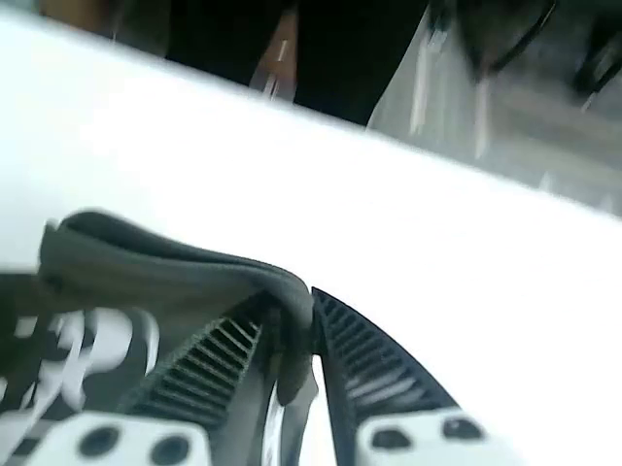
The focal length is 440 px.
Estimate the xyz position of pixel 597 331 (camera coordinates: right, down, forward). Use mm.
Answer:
(241, 86, 383)

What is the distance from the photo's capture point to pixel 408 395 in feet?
0.285

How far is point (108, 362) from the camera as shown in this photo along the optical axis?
0.233 meters

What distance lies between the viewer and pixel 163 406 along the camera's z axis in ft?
0.273

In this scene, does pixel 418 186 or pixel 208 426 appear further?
pixel 418 186

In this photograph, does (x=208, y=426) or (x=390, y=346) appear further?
(x=390, y=346)

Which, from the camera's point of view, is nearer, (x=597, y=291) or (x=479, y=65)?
(x=597, y=291)

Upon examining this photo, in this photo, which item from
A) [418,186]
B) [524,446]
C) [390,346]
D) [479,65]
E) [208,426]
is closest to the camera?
[208,426]

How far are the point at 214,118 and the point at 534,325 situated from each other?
0.323 metres

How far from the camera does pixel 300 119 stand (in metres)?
0.401

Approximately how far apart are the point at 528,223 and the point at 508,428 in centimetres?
18.8

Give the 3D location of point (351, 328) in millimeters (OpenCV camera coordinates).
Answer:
(8, 24, 112)

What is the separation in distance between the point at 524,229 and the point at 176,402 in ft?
1.300

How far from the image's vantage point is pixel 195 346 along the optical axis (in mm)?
101

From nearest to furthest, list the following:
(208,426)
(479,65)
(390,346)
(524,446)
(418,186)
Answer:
(208,426) < (390,346) < (524,446) < (418,186) < (479,65)

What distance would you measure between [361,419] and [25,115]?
368 millimetres

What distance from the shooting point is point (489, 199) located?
41.7 cm

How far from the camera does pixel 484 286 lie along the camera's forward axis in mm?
374

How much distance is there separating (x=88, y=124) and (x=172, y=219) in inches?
4.14

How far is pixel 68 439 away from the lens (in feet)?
0.234

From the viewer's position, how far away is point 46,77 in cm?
35.5

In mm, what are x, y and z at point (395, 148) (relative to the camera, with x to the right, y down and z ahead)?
(71, -81, 415)

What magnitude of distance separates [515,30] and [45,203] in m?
2.040
